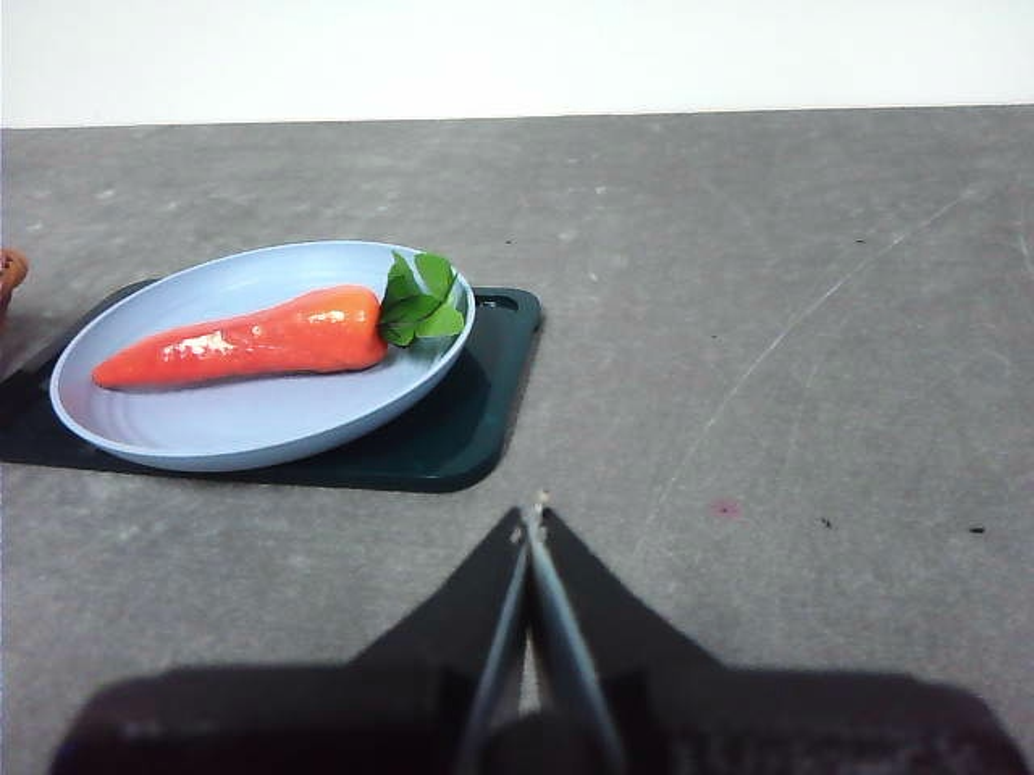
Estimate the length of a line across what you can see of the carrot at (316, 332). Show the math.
Physical span ≈ 14.9 cm
Edges: (152, 387), (451, 288)
Apparent span = √((451 − 152)² + (387 − 288)²) = 315 px
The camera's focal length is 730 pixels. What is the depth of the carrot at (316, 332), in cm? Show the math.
Depth = focal length × physical span ÷ apparent span = 730 × 14.9 ÷ 315 = 34.5 cm
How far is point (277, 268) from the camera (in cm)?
42.2
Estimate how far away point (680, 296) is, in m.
0.42
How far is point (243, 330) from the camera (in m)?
0.34
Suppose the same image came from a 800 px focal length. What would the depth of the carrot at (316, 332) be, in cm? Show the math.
Depth = focal length × physical span ÷ apparent span = 800 × 14.9 ÷ 315 = 37.8 cm
